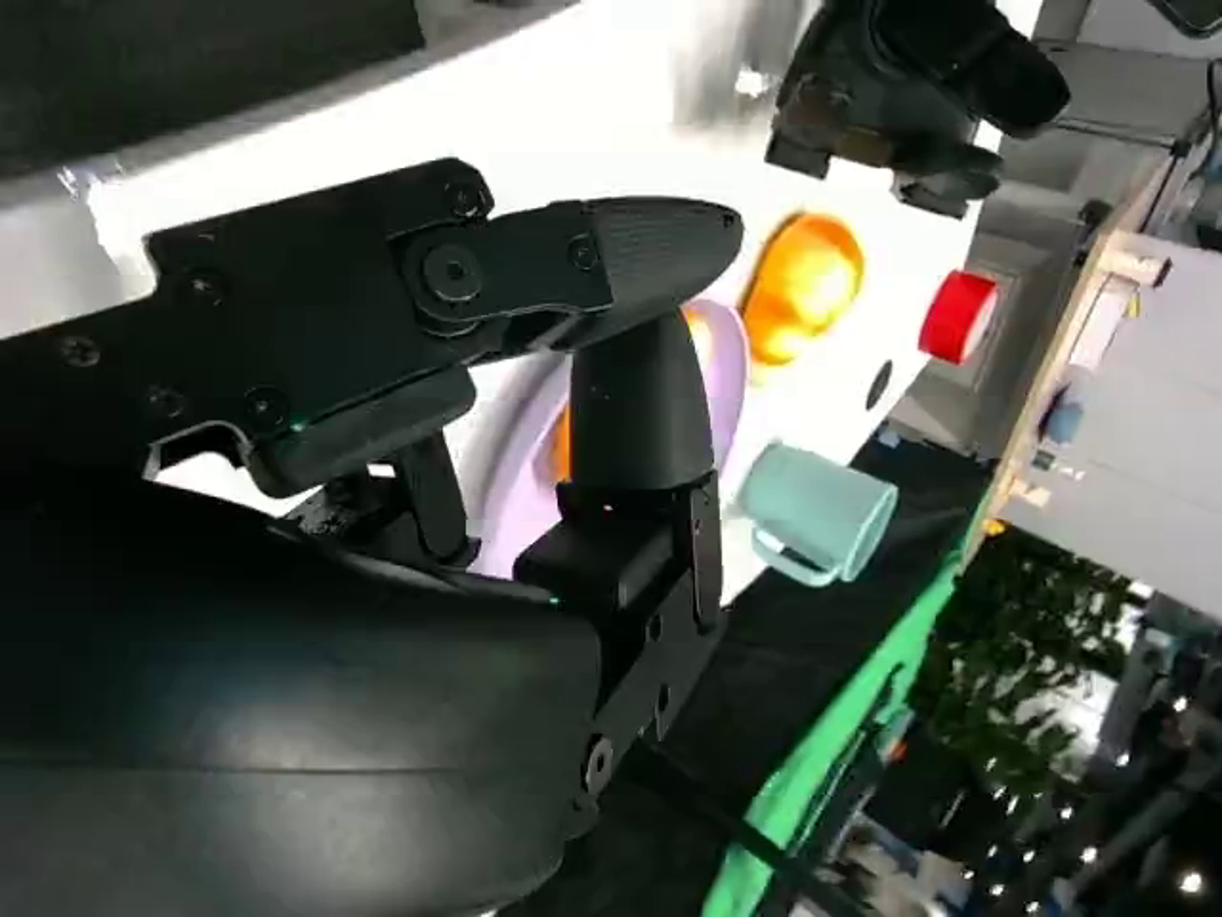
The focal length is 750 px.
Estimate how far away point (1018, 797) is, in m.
3.699
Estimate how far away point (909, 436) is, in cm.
123.4
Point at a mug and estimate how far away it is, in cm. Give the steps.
Position in the image: (816, 507)
Edge pixels: (741, 491), (877, 545)
Apparent size = √((877 - 741)² + (545 - 491)²) = 146 px
True size ≈ 11.3 cm
Depth = focal length × true size / apparent size = 750 × 11.3 / 146 = 58.0 cm
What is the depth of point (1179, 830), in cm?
384.8
